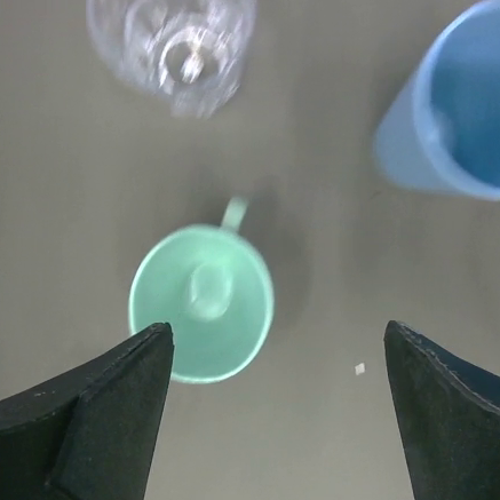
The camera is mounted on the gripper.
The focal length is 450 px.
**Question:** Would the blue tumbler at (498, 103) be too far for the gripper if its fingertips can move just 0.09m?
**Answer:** Yes.

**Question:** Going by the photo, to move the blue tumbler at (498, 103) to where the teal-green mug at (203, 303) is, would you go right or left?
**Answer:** Left.

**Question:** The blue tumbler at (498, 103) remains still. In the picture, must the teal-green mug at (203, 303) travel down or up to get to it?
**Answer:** Up.

